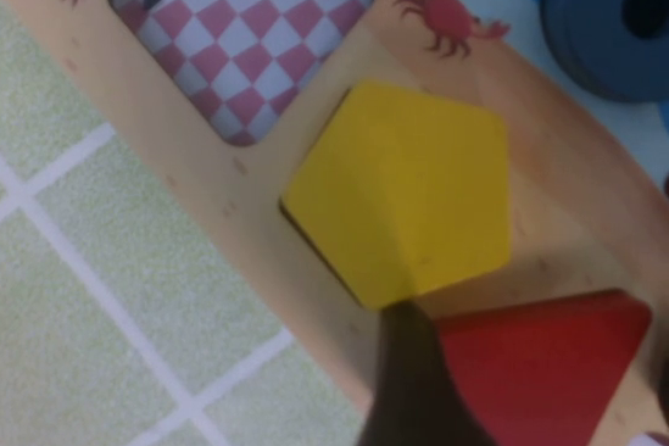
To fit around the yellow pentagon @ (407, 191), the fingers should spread 0.037 m.
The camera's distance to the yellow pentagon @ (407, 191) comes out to 0.119 m.
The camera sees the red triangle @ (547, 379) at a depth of 0.120 m.
